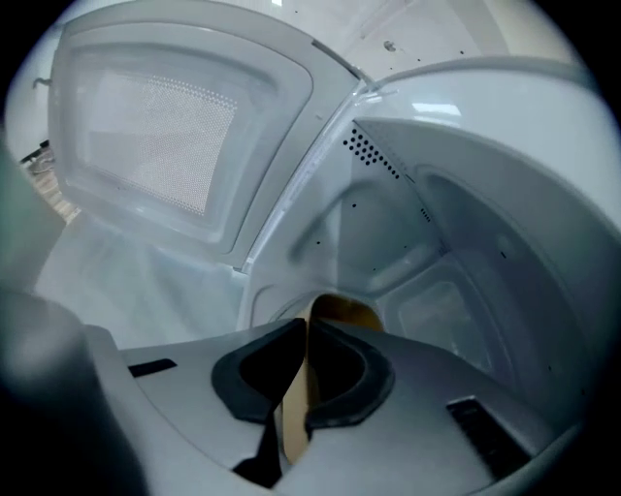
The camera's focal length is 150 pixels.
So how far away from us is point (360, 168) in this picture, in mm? Roughly 103 millimeters.
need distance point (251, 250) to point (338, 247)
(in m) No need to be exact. Roughly 0.11 meters.
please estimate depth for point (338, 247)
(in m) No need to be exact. Roughly 0.19 meters.
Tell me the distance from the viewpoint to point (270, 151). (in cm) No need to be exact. Roughly 10 centimeters.
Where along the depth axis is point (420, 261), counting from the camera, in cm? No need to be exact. Roughly 22 centimeters.
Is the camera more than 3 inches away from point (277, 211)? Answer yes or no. Yes.
